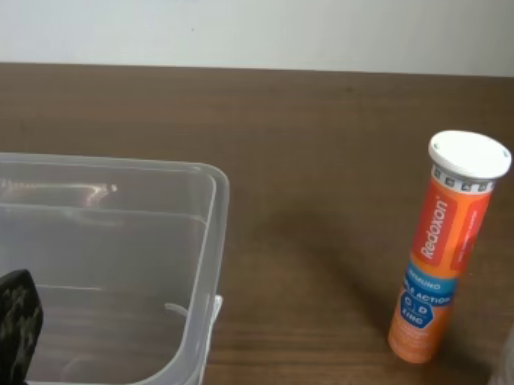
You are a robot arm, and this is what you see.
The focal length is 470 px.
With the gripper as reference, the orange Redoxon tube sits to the right.
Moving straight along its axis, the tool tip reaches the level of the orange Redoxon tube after 10.4 cm.
